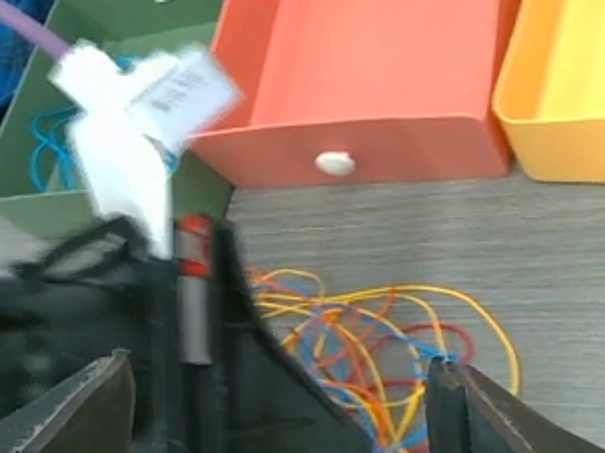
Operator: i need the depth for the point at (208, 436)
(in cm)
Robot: Close to 25.5 centimetres.
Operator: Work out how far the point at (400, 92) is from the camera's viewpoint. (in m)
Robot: I'd estimate 0.491 metres.
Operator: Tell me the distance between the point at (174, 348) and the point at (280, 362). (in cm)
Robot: 5.5 centimetres or so.
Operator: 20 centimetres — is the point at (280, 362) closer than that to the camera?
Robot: no
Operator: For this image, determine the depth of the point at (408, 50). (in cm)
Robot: Depth: 50.2 centimetres.
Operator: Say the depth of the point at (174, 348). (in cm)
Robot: It's 24.7 centimetres away.
